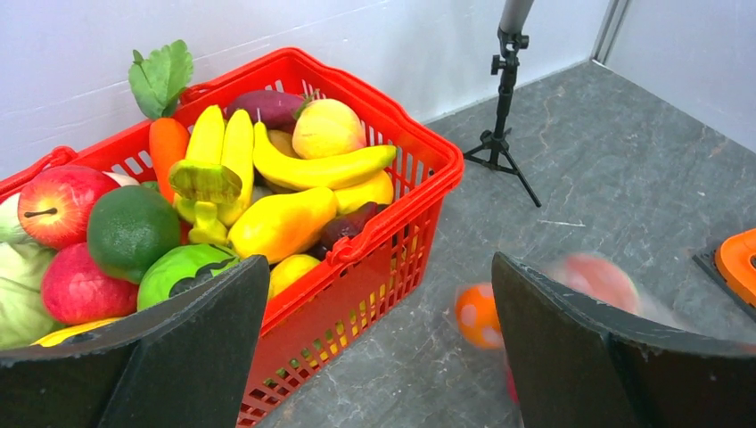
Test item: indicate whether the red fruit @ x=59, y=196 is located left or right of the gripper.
Left

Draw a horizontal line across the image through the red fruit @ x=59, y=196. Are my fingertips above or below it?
Below

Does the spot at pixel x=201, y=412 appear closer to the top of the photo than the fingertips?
No

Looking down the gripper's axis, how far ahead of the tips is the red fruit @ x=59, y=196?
About 140 millimeters

